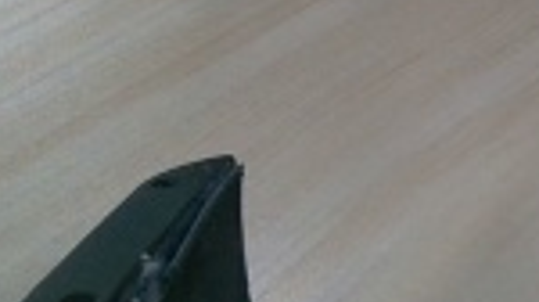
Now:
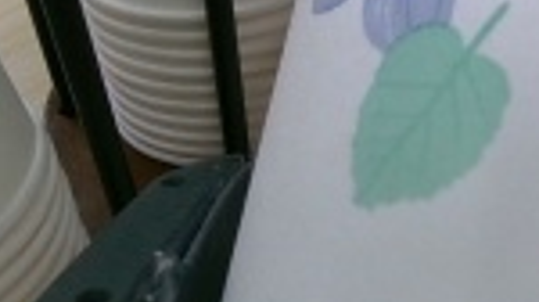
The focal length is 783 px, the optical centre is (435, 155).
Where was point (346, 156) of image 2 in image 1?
out of view
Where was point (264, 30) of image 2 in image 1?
out of view
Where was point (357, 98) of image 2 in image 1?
out of view
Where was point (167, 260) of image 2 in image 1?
on the gripper
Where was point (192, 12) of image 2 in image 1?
out of view
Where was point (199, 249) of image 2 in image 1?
on the gripper
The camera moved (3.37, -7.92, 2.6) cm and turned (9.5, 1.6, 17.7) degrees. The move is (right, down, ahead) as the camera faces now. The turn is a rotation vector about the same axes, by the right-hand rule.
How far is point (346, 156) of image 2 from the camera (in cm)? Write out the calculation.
Same point in image 1: out of view, so can't triangulate
Estimated depth ~ 5.5 cm
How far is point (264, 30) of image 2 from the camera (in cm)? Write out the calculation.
Same point in image 1: out of view, so can't triangulate
Estimated depth ~ 19.5 cm
